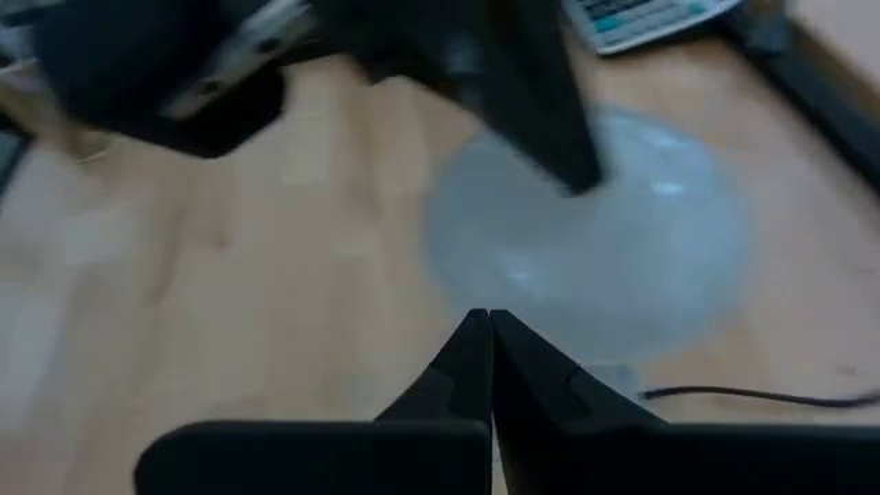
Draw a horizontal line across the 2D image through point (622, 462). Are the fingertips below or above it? above
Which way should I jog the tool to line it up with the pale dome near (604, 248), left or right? right
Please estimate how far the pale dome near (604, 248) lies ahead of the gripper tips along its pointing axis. 19.6 cm
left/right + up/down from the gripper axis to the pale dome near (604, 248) right by 9.9 cm and down by 5.3 cm
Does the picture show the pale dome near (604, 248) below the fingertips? no
